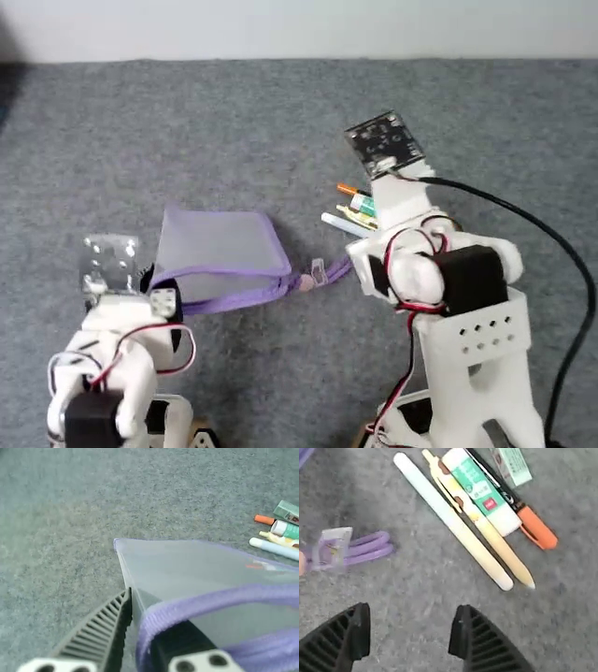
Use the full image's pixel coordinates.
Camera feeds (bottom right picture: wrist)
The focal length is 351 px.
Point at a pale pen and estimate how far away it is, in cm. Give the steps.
Pixel: (452, 523)
Edge pixels: (395, 454), (510, 589)
Size in the image = √((510 - 395)² + (589 - 454)²) = 177 px
Actual size ≈ 14.5 cm
Depth = focal length × actual size / size in the image = 351 × 14.5 / 177 = 28.8 cm
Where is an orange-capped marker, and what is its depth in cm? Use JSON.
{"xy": [538, 535], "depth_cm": 28.6}
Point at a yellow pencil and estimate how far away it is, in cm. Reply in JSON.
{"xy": [491, 535], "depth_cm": 28.6}
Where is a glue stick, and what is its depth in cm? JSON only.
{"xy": [479, 488], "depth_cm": 28.2}
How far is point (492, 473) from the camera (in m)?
0.291
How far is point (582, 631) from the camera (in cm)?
29.4
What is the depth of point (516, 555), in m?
0.295
